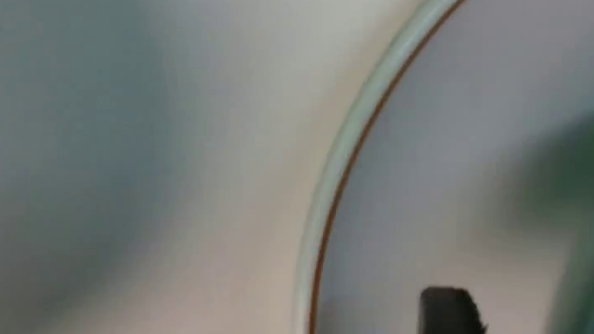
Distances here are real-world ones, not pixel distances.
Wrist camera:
The vector from the point at <118, 186> to the point at <216, 191> has a length of 1.7 centimetres.
From where the picture was taken, the point at <216, 191> is about 13.7 centimetres away.
The distance from the point at <332, 307> to the point at <41, 162> is 5.7 centimetres.
The z-distance from the camera to the point at <118, 186> is 13.4 centimetres.
A straight line from the point at <492, 214> to the point at <496, 110> would be 2.0 centimetres long.
The depth of the point at <41, 162> is 13.1 centimetres.
Measured from the camera, the point at <492, 214> is 14.1 centimetres away.
